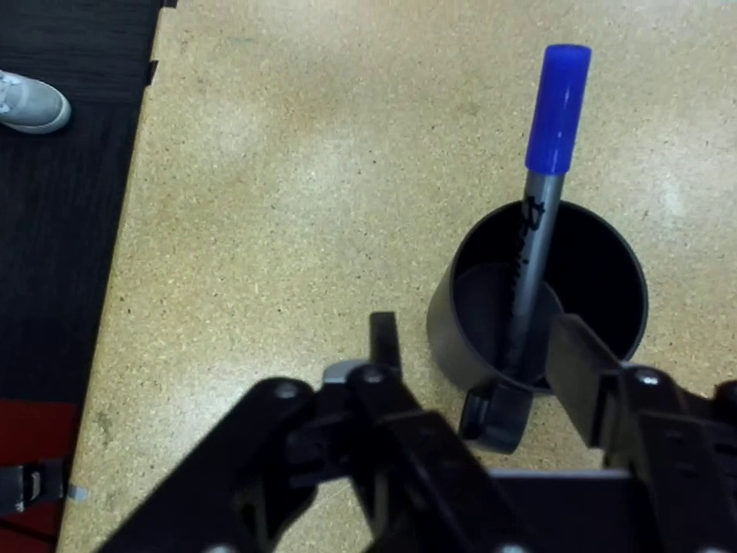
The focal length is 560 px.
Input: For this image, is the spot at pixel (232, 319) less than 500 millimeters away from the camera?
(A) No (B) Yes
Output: B
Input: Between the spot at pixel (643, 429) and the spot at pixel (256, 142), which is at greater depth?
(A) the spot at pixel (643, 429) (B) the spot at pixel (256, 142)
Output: B
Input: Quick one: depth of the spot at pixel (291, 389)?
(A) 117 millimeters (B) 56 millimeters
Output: A
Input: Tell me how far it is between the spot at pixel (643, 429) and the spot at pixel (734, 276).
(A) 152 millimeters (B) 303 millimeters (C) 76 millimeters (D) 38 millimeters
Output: B
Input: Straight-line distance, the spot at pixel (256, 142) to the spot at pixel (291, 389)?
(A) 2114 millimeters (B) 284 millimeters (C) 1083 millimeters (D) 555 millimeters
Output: B
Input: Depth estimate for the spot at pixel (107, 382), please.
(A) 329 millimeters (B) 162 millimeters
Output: A
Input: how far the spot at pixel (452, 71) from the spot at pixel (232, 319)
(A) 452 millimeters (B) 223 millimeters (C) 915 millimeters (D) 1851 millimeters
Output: B
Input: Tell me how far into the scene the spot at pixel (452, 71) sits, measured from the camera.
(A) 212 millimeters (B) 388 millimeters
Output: B
